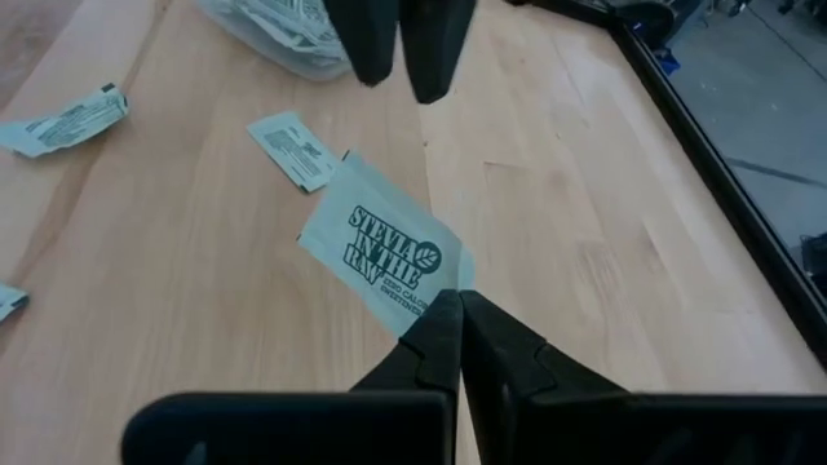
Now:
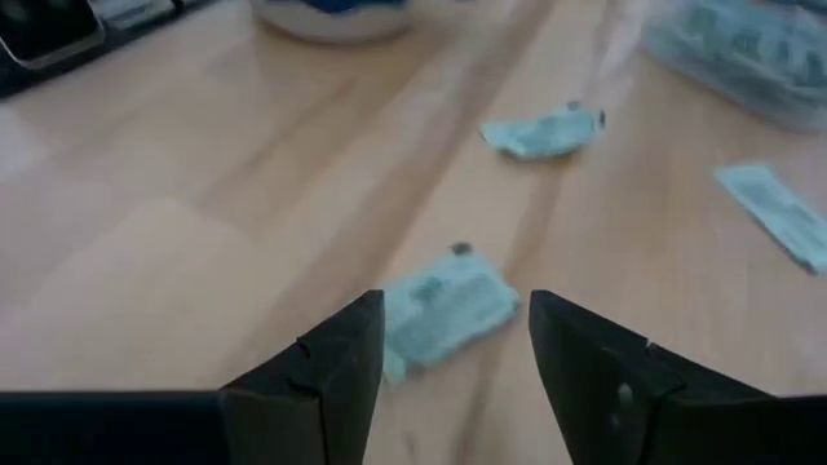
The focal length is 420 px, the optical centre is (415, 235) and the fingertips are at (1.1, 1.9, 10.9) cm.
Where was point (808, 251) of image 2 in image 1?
[306, 177]
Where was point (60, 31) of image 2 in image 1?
out of view
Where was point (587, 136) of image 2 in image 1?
[117, 117]
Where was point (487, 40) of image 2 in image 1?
[11, 21]
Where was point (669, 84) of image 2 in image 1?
[225, 43]
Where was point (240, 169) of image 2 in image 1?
out of view
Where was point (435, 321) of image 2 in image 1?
out of view
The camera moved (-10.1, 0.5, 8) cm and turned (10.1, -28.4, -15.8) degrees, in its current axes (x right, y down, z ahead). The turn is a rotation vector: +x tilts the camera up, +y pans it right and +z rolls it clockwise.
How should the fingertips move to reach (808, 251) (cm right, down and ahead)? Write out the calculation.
Match in image 1: (306, 177)
Lens distortion: small
Without the rotation = (306, 177) rotated by (-10.1, 28.4, 15.8) degrees = (526, 254)
Parallax in x = 526 - 808 = -282 px
Pixels from centre = 526 - 415 = 111 px
Depth = (focal length · move right - pixels from centre · move ahead) / parallax = (420 · (-10.1) - 111 · 8) / (-282) = (-4242 - 888) / (-282) = -5130 / (-282) = 18.2 cm
Right of the camera ≈ 17.2 cm
Down from the camera ≈ 0.7 cm
From the fingertips = (right, down, depth) - fingertips = (17.2, 0.7, 18.2) - (1.1, 1.9, 10.9) = (16.1, -1.2, 7.3) cm
Between the fingers? no
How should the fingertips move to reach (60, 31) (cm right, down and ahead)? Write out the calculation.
Match in image 1: out of view, so can't triangulate
Estimated depth ≈ 18.5 cm
Right of the camera ≈ -15.8 cm
Down from the camera ≈ -9.1 cm
From the fingertips = (right, down, depth) - fingertips = (-15.8, -9.1, 18.5) - (1.1, 1.9, 10.9) = (-16.9, -11.0, 7.6) cm
Between the fingers? no
